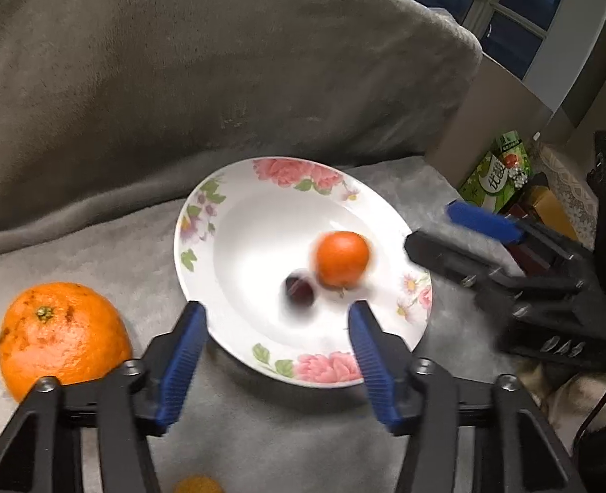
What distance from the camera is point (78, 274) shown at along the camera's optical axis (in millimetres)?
157

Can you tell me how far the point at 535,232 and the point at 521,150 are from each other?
577mm

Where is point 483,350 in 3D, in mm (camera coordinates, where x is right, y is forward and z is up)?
(156, 221, -90)

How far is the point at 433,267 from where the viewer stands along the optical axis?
14.1 cm

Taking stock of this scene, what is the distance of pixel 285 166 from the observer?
9.48 inches

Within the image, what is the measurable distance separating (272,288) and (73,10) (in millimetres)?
201

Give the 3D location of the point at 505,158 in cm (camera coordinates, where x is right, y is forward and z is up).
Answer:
(47.8, 58.5, 19.3)

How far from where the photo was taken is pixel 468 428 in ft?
0.568

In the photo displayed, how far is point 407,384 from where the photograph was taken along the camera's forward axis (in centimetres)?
7.5

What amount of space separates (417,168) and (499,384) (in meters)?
0.342

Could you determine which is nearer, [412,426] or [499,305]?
[412,426]

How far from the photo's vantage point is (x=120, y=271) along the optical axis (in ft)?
0.561

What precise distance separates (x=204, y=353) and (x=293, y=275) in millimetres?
74

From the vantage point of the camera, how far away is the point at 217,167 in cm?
23.5

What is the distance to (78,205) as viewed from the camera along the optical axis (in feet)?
0.576

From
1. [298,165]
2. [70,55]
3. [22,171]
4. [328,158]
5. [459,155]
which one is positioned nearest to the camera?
[70,55]

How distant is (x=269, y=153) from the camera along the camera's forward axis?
0.254 m

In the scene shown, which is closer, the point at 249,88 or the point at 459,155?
the point at 249,88

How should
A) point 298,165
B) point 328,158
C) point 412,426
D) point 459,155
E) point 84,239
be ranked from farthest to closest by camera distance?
point 459,155
point 328,158
point 298,165
point 84,239
point 412,426

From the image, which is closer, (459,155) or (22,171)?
(22,171)

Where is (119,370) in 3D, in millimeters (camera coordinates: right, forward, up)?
(-50, 70, -36)

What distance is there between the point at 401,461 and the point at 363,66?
0.960 ft

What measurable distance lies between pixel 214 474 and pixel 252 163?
0.689 ft
